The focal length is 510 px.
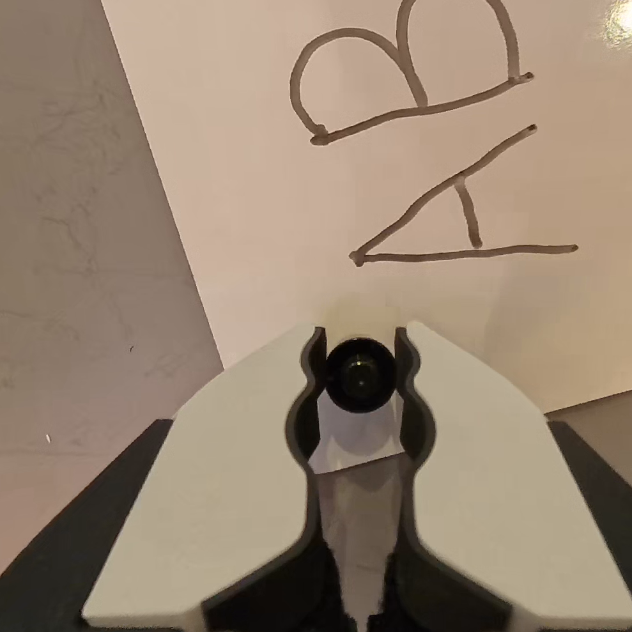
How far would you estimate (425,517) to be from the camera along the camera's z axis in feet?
0.23

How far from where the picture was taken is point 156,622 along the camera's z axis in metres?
0.06

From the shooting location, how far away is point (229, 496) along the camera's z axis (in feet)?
0.25

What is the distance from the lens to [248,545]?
0.225 feet

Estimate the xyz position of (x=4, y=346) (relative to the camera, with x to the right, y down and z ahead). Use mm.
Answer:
(-87, 10, 154)

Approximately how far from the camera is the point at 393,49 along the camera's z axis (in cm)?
14.1

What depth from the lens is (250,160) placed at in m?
0.15

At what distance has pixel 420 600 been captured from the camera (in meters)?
0.07

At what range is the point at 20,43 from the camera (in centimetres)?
14.7

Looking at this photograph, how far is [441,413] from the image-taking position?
92mm
